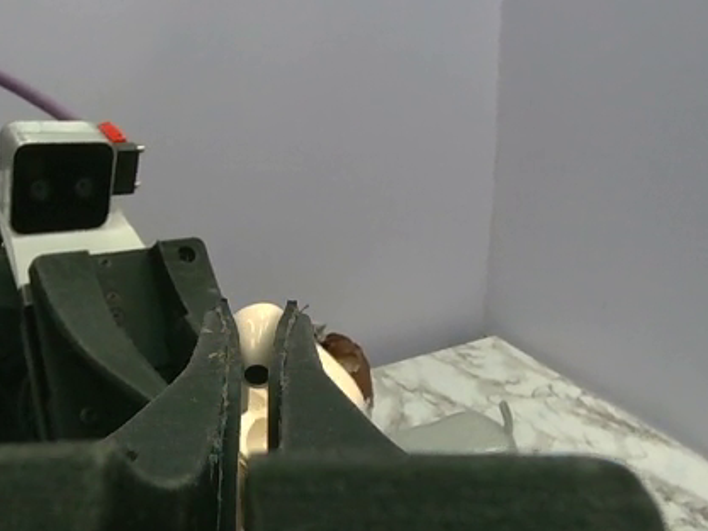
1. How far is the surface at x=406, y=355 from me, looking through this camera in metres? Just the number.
1.045
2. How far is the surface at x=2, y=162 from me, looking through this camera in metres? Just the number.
0.250
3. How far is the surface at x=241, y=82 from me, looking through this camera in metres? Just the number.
0.782
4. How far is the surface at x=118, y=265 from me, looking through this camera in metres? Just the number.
0.258
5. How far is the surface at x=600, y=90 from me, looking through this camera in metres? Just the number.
0.835
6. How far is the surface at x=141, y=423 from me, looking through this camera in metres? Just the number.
0.086
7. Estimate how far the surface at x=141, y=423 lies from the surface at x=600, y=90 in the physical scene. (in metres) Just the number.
0.851
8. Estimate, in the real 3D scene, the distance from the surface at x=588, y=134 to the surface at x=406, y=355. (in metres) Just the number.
0.414
